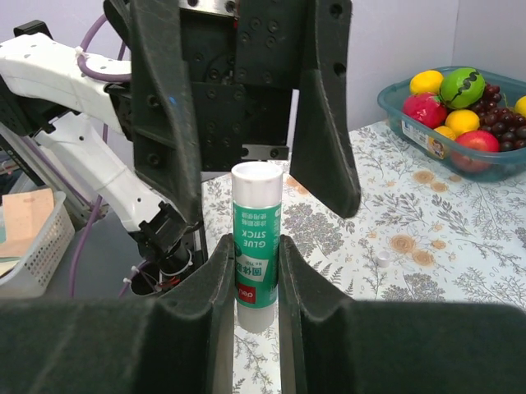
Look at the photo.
The real-world width of the glue stick is close to 0.017 meters.
Taking depth into account, the small white cap seen at (255, 319) and the glue stick seen at (256, 180) are 0.065 meters apart.
